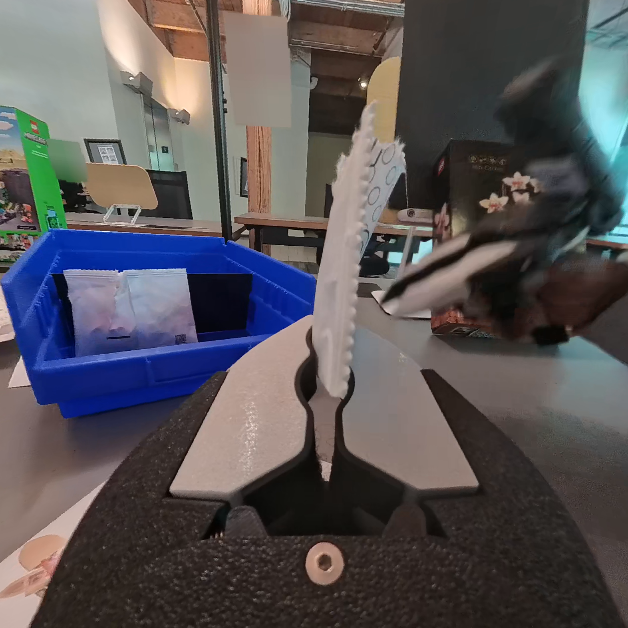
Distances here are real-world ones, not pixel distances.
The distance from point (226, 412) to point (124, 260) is forty-five centimetres.
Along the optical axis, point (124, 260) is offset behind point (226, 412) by thirty-eight centimetres.
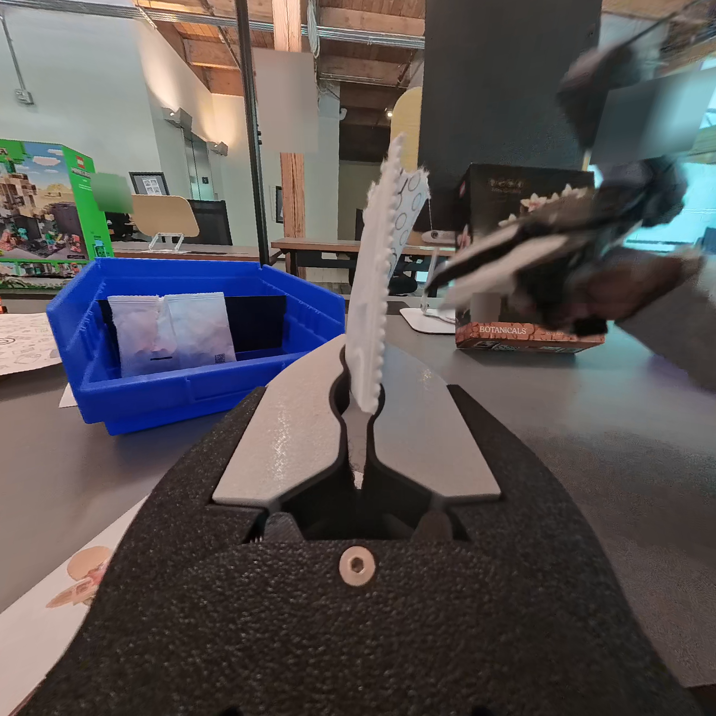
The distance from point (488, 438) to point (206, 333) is thirty-two centimetres.
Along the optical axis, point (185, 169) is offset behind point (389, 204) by four hundred sixty-five centimetres.
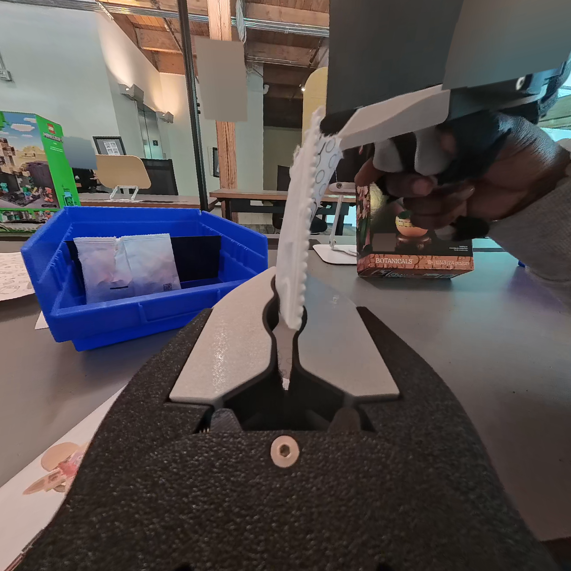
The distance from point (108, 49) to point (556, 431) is five hundred eighty-three centimetres.
